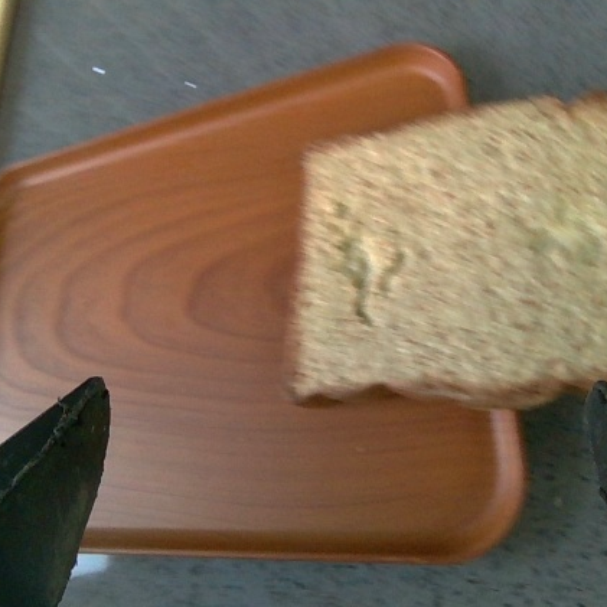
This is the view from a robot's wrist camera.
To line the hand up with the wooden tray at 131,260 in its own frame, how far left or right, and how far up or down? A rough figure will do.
left 10 cm, down 8 cm
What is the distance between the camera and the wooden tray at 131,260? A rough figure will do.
about 31 cm
